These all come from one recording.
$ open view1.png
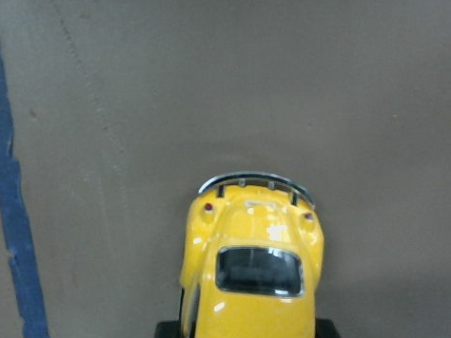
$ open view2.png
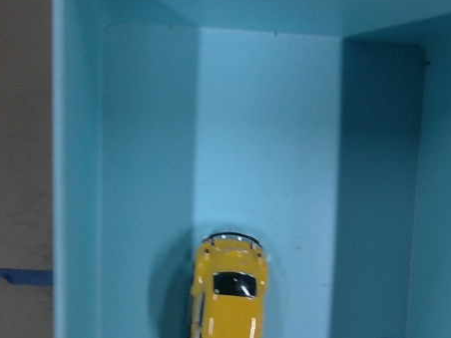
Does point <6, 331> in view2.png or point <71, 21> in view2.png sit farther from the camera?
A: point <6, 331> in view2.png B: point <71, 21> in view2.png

A

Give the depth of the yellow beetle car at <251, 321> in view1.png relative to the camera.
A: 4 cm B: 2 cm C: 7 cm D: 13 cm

D

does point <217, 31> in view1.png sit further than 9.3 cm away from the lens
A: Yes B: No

A

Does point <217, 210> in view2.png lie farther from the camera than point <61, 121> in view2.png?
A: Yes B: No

A

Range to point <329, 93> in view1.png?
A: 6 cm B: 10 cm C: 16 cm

C

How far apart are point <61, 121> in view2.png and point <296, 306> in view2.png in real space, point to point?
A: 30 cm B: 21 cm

B

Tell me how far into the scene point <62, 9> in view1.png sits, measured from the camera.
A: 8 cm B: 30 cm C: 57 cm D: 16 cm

D

